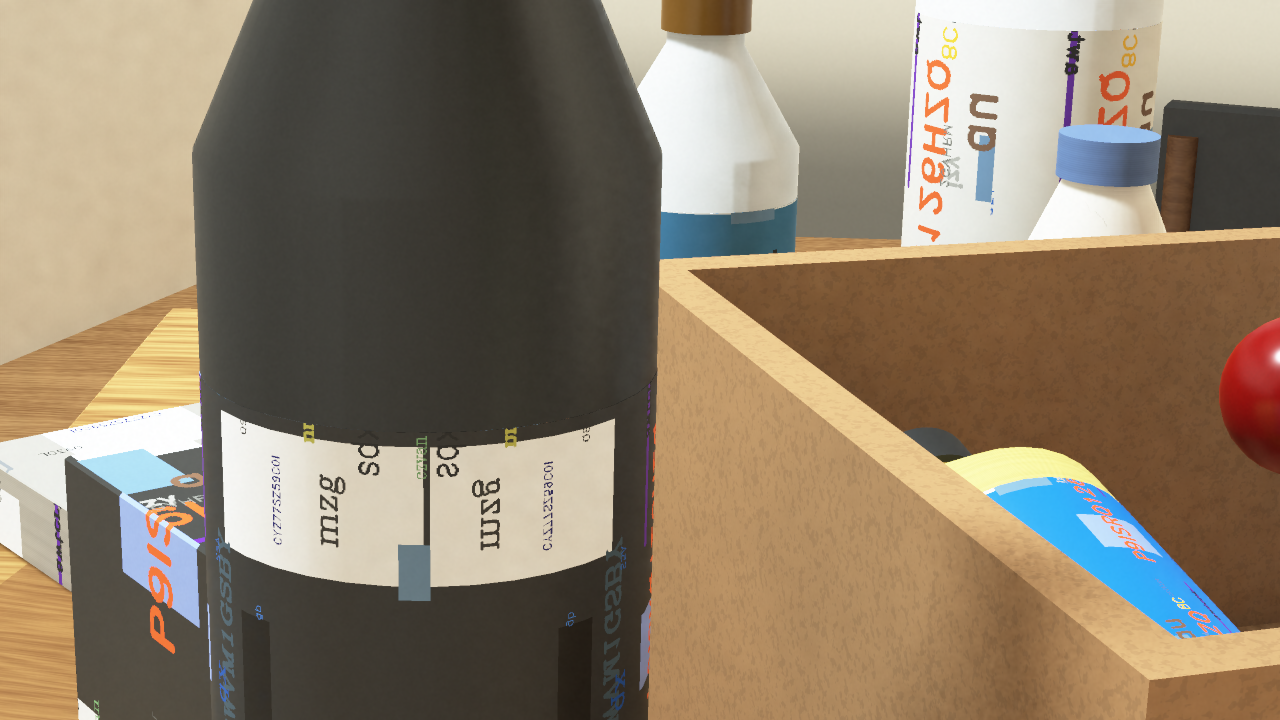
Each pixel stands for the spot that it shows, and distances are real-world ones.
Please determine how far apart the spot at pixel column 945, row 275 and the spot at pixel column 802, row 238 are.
458.5 cm
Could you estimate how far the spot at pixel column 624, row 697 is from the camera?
35.9 cm
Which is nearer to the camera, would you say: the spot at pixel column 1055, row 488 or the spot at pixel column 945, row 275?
the spot at pixel column 1055, row 488
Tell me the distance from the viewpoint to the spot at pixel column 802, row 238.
513.6 cm
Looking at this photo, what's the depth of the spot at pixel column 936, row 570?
38.5 cm
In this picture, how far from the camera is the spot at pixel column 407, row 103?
31.6 cm
